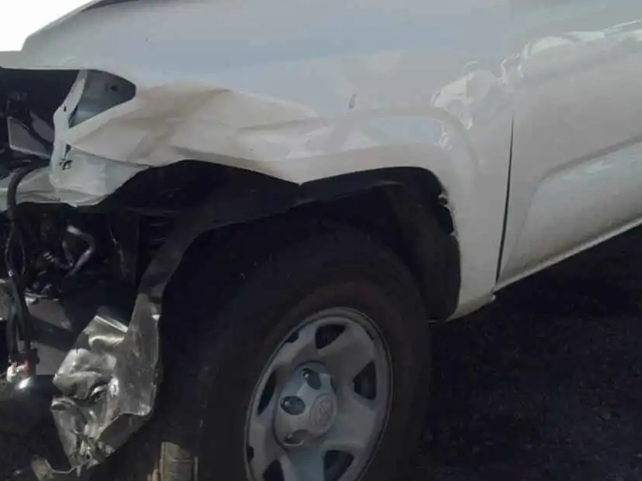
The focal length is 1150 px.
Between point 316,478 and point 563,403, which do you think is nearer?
point 316,478

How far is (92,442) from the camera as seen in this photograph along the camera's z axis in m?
2.51

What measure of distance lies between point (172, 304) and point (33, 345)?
35cm

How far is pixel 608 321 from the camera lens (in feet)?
15.3

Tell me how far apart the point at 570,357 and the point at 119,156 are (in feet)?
8.10

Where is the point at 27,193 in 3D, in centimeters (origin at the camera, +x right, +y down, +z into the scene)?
(-62, -10, 242)

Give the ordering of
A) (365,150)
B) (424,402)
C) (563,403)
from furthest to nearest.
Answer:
(563,403) > (424,402) > (365,150)

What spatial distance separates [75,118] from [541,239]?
1.67 m

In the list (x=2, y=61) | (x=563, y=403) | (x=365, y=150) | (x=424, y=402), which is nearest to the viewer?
(x=2, y=61)

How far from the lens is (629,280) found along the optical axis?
16.8 ft

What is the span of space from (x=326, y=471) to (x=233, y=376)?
528mm

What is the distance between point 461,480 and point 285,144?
1.41 metres

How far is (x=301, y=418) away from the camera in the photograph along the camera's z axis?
2.85 meters

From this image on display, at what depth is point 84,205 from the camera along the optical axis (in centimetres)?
238

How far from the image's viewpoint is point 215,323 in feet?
8.42

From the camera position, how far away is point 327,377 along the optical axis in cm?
292

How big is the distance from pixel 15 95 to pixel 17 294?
1.48ft

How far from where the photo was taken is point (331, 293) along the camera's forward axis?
9.12 feet

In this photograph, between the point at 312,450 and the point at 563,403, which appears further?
the point at 563,403

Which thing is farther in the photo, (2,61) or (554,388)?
(554,388)

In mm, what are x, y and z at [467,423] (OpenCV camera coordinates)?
(482, 601, 3803)

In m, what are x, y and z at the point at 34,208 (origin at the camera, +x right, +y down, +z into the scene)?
(-0.66, -0.07, 2.64)

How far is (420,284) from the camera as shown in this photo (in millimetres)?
3185
